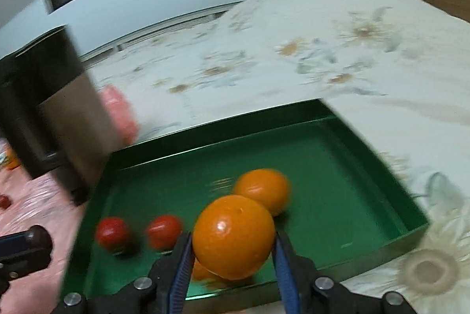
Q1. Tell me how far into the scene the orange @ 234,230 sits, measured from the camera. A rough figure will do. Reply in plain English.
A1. 10 centimetres or so.

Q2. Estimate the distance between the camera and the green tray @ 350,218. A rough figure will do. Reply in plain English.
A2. Maybe 19 centimetres.

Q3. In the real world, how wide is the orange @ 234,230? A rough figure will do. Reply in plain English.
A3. Probably around 4 centimetres.

